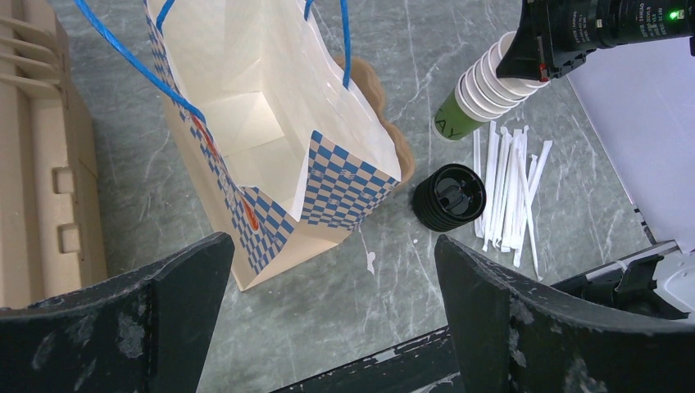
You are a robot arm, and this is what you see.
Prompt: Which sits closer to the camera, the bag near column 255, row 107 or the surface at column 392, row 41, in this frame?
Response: bag near column 255, row 107

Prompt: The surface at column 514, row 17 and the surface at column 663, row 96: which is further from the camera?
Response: surface at column 514, row 17

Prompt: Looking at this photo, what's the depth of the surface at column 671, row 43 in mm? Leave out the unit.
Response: 668

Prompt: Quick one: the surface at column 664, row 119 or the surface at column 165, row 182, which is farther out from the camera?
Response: surface at column 664, row 119

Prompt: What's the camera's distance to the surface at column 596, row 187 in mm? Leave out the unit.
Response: 714

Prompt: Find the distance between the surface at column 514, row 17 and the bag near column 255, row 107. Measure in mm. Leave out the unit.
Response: 662

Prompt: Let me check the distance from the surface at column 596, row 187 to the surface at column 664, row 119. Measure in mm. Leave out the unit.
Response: 187

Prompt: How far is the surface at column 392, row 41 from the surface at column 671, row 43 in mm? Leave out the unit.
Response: 529

